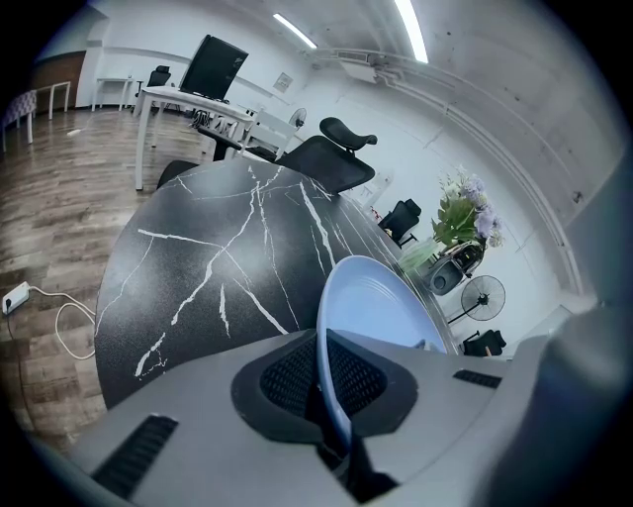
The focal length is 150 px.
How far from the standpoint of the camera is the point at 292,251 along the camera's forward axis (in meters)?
0.171

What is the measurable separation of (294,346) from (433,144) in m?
3.526

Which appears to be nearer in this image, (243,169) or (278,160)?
(243,169)

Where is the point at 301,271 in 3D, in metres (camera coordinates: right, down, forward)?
(-0.016, 0.017, 0.157)

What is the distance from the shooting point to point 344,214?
41.7 centimetres

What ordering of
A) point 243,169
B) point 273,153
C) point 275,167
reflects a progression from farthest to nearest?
point 273,153
point 275,167
point 243,169

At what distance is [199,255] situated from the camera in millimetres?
99

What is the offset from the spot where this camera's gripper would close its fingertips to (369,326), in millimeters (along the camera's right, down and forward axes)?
(52, 26, 44)

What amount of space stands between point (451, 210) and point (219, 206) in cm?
46.5

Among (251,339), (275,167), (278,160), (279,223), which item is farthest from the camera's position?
(278,160)

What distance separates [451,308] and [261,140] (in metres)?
3.655

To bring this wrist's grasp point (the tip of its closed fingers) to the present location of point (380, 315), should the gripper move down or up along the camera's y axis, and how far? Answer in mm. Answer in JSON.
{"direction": "down", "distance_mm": 23}

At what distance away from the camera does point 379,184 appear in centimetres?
252.4

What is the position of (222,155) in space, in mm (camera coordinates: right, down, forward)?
(-500, -532, 631)

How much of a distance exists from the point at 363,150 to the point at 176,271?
11.863ft

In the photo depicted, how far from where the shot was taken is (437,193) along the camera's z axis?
2054 millimetres

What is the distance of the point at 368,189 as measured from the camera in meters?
2.641

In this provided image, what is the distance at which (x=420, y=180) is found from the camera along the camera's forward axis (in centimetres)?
218.5

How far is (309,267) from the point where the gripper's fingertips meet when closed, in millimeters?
73

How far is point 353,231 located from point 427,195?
2775 mm

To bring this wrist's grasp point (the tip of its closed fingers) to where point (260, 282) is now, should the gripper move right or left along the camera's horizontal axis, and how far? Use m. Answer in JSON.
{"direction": "left", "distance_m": 0.054}

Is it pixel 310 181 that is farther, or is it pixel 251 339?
pixel 310 181

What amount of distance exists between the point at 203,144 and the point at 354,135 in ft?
7.588

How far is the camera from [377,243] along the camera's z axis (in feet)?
1.409

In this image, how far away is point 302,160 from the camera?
2.421ft

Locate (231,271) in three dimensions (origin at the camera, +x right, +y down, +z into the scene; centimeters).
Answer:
(-6.7, 1.3, 10.9)

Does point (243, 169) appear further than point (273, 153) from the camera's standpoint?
No
